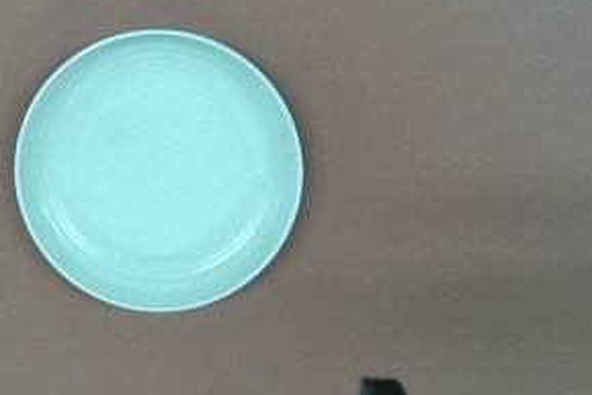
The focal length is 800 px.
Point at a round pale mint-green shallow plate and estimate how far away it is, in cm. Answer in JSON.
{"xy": [160, 154], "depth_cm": 56.5}
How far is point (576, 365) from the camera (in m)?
0.58
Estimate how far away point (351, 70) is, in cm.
55.9
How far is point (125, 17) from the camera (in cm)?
55.7
